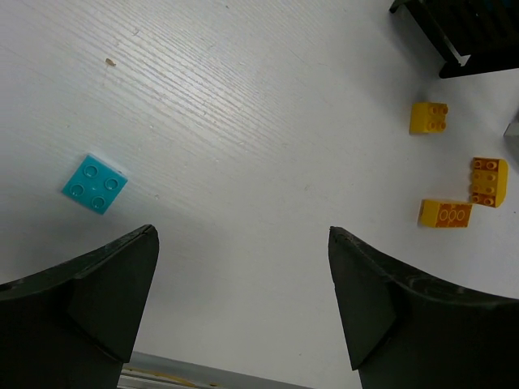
The lateral shift required before the jaws line up with the orange lego near (439, 214) is 0.225 m right.
The left-right offset of the yellow lego near (489, 170) with respect to the end effector is 0.302 m right.
Looking through the camera, the orange lego near (439, 214) is about 0.376 m away.
